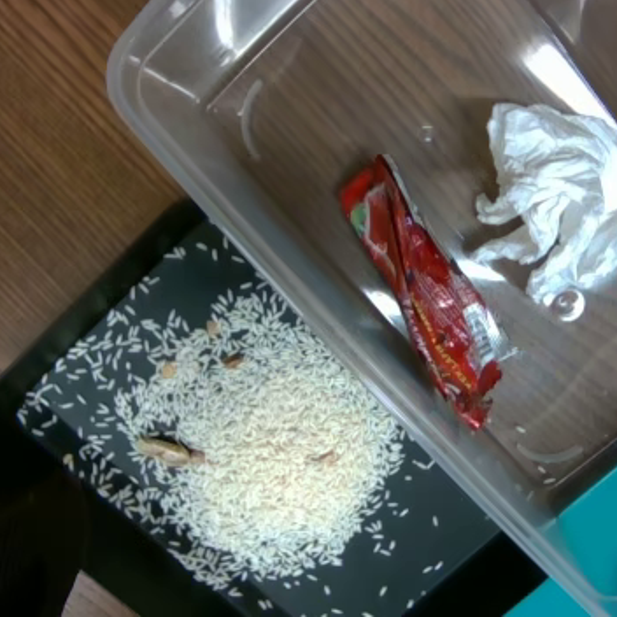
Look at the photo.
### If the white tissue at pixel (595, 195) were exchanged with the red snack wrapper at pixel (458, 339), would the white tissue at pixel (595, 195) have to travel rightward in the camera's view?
no

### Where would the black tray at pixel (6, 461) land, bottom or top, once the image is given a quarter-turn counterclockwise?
bottom

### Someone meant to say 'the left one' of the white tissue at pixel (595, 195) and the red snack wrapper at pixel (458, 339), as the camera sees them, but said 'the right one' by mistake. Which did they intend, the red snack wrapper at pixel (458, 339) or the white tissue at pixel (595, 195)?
the red snack wrapper

